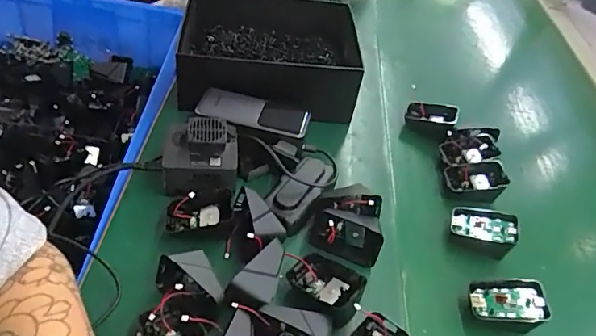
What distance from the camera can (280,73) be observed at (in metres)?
0.614

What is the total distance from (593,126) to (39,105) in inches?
46.52

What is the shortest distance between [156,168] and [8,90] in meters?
0.444

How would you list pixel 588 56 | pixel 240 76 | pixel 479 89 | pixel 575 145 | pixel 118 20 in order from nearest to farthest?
pixel 240 76
pixel 118 20
pixel 588 56
pixel 575 145
pixel 479 89

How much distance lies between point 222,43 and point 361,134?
0.787 feet

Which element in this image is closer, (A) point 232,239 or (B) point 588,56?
(A) point 232,239

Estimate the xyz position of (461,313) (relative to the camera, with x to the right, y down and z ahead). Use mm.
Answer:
(161, 144, 485)

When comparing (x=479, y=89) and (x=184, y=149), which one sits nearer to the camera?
(x=184, y=149)

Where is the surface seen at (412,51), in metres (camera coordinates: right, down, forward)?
(0.309, -0.314, 1.313)

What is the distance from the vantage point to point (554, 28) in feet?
3.759

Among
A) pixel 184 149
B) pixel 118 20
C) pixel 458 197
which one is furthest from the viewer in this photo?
pixel 118 20

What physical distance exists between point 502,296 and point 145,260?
34.6 centimetres

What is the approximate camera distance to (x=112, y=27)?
0.905 metres

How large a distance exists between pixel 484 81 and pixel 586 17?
0.278 m

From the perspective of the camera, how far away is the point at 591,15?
46.20 inches

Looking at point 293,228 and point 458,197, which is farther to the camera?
point 458,197

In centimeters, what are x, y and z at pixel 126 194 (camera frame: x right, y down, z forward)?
(-18.6, 2.8, 52.7)

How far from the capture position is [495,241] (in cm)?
52.6

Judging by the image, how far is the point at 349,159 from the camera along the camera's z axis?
610 millimetres

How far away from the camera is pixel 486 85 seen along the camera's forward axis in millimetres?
1342

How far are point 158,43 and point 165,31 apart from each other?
0.032 m

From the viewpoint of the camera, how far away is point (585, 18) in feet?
3.851

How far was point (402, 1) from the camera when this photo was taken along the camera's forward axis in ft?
3.990
